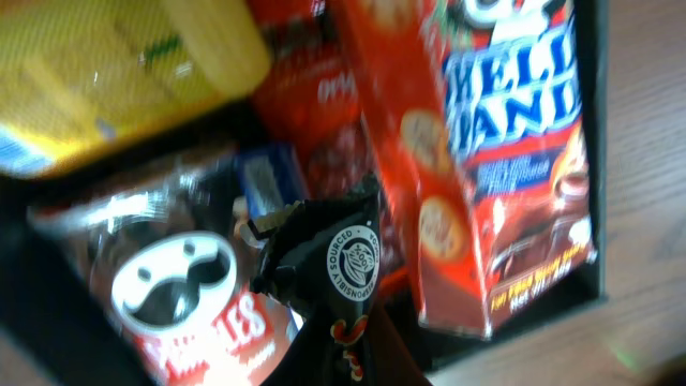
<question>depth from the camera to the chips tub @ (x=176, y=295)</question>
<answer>4.8 inches</answer>
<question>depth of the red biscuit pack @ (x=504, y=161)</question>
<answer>4.0 inches</answer>
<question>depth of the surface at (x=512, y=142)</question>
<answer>3.9 inches</answer>
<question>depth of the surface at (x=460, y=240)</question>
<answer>4.4 inches</answer>
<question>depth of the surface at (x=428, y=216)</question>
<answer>4.5 inches</answer>
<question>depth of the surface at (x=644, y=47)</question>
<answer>7.7 inches</answer>
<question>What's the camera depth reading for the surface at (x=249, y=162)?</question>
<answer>4.9 inches</answer>
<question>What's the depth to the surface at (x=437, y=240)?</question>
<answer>4.5 inches</answer>
